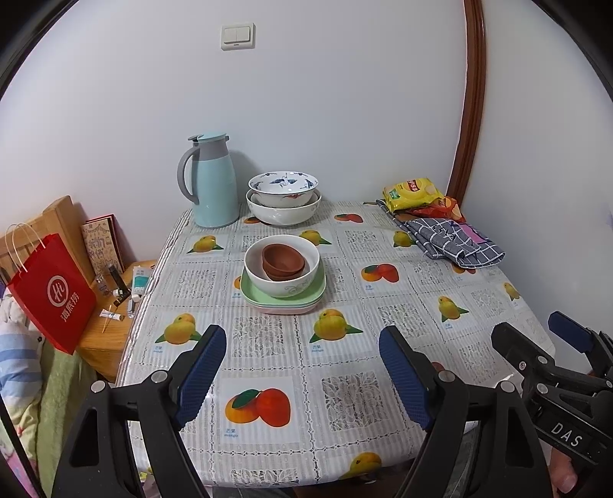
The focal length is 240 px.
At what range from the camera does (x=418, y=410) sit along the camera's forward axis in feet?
0.22

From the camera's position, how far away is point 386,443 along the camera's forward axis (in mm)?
218

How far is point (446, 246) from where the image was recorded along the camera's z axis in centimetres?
46.6

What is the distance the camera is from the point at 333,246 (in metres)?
0.53

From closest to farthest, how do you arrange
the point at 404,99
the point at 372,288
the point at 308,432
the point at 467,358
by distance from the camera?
the point at 308,432 → the point at 467,358 → the point at 372,288 → the point at 404,99

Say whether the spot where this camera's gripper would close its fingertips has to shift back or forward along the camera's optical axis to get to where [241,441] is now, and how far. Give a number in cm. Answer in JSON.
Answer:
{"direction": "forward", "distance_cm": 8.7}

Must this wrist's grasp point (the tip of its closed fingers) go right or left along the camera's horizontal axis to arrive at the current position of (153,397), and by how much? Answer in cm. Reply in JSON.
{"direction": "left", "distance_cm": 5.2}

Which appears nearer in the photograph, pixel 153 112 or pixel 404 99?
pixel 153 112

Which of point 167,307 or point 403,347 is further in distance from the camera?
point 167,307

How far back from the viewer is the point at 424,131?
0.63m

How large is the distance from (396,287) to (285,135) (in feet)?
1.63

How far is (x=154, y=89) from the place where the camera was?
414 millimetres

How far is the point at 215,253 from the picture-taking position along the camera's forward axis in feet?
1.61

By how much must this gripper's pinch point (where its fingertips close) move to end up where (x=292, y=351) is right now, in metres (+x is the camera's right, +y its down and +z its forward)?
(-0.014, 0.088, 0.194)

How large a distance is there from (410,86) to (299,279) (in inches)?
28.00

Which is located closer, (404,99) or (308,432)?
(308,432)

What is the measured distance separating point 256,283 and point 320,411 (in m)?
0.20

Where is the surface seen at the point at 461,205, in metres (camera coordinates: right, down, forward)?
(0.637, -0.244, 0.769)

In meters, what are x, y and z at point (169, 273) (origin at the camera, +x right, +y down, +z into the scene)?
(-0.274, 0.014, 0.432)

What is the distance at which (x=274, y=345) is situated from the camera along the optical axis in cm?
33.0

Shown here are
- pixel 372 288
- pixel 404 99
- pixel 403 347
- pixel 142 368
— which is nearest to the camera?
pixel 403 347

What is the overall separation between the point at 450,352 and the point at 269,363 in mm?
294

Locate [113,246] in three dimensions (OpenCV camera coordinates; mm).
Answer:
(-647, -71, 616)

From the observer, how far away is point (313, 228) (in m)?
0.58

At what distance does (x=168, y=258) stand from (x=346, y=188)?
0.57m

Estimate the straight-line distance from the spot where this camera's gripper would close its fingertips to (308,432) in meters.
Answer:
0.20

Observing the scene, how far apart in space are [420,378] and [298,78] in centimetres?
69.6
